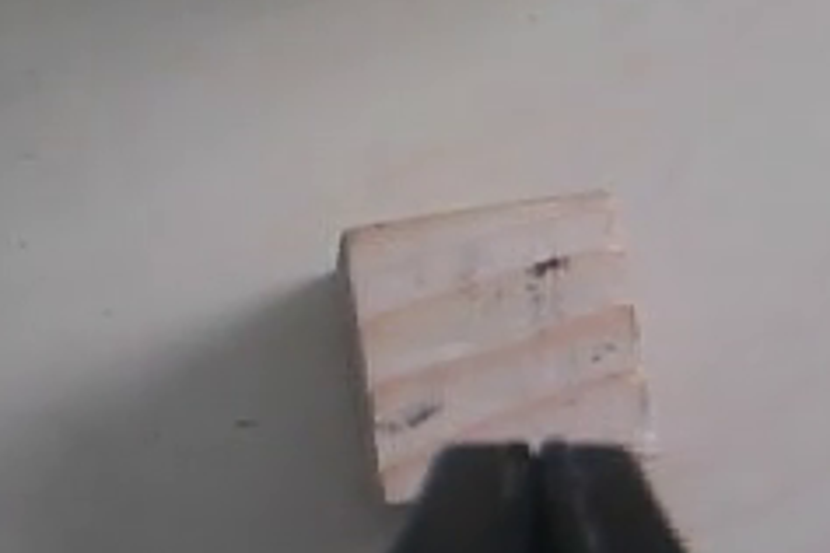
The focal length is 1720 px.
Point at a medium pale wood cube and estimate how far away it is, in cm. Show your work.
Location: (495, 330)
Opposite edges: (362, 368), (634, 319)
Span in pixels = √((634 − 362)² + (368 − 319)²) = 276 px
Real span ≈ 4.9 cm
Distance from the camera = focal length × real span ÷ span in pixels = 1720 × 4.9 ÷ 276 = 30.5 cm
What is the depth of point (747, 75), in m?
0.373
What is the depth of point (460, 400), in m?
0.300
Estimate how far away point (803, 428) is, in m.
0.356
